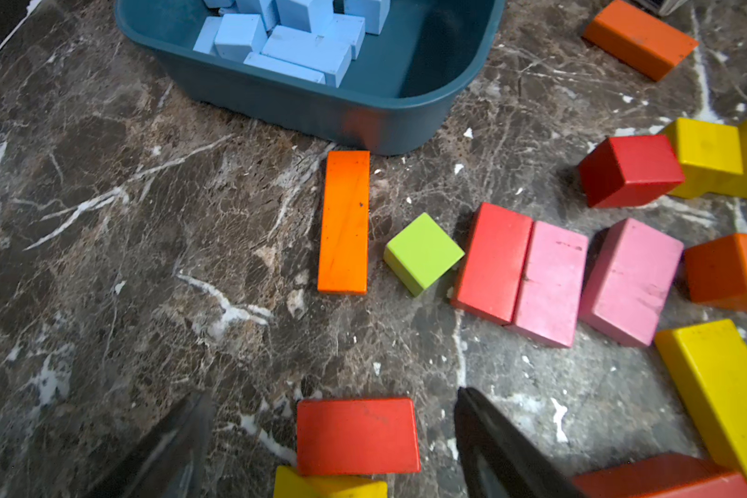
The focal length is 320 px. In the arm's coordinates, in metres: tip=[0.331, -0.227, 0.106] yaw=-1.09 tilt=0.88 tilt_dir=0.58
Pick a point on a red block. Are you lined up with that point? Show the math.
Red block: at (358, 434)
Going straight down, the gripper lands at: (347, 385)
Gap right in the picture ≈ 0.005 m
Gap up in the picture ≈ -0.020 m
Picture right, in the arm's axes = (cos(yaw), sin(yaw)) = (cos(-1.09), sin(-1.09)) = (0.462, -0.887)
Picture up, in the arm's axes = (-sin(yaw), cos(yaw)) = (0.887, 0.462)
Move = gap right × picture right + gap up × picture up = 0.005 × (0.462, -0.887) + (-0.020) × (0.887, 0.462) = (-0.015, -0.014) m
Target = tip + move = (0.331, -0.227) + (-0.015, -0.014) = (0.316, -0.241) m
Distance to move = √((-0.015)² + (-0.014)²) = 0.021 m
Lined up (within 0.02 m)? 0.021 ≥ 0.02, so no
